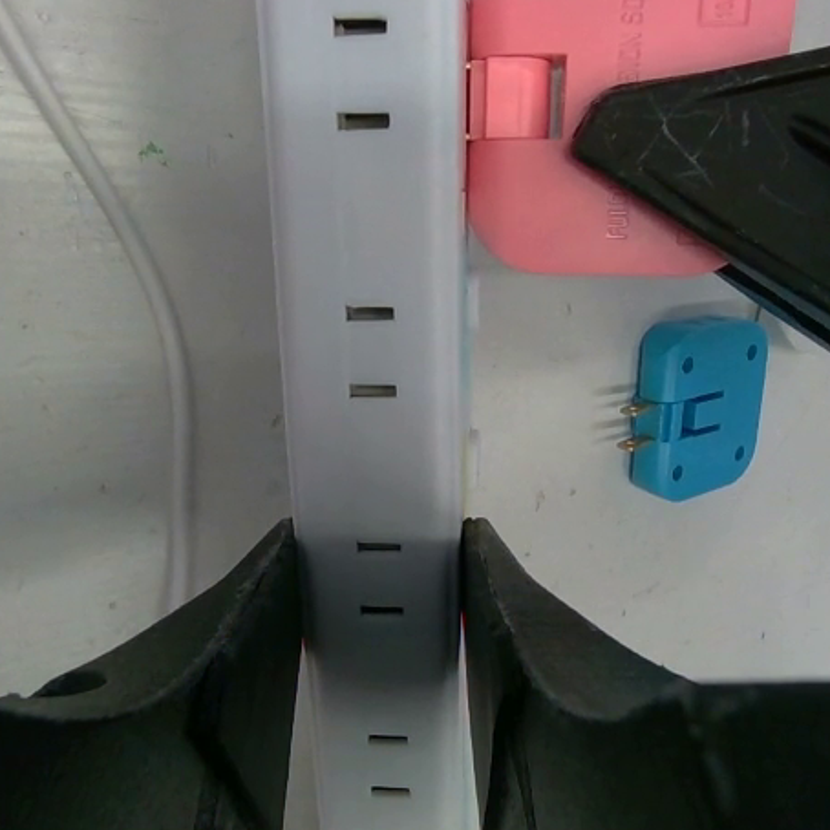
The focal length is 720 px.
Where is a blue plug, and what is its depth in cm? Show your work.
Position in the image: (701, 366)
Endpoints: (680, 499), (704, 318)
Size in the image = √((704 - 680)² + (499 - 318)²) = 183 px
Actual size ≈ 6.6 cm
Depth = focal length · actual size / size in the image = 720 · 6.6 / 183 = 26.0 cm
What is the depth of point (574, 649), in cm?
8.2
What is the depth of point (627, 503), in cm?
26.8
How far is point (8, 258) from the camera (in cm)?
14.5
